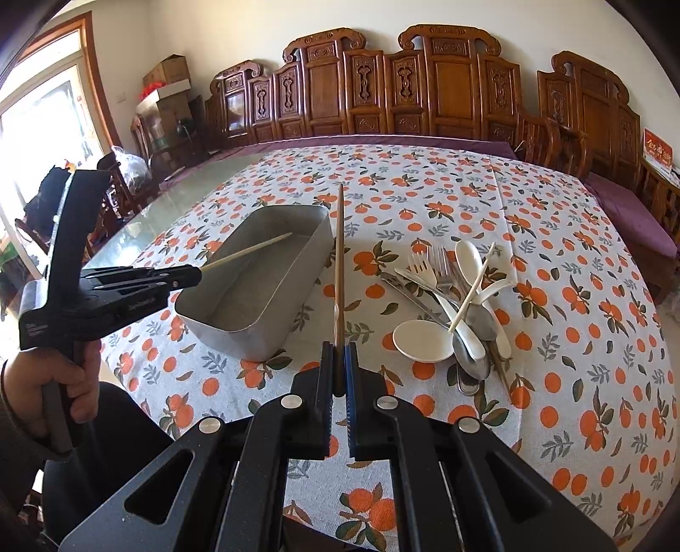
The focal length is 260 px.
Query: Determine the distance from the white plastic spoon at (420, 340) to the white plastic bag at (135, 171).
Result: 84.2 inches
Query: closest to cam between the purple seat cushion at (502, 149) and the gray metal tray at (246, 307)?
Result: the gray metal tray
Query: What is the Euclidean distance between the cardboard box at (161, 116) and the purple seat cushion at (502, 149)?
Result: 86.0 inches
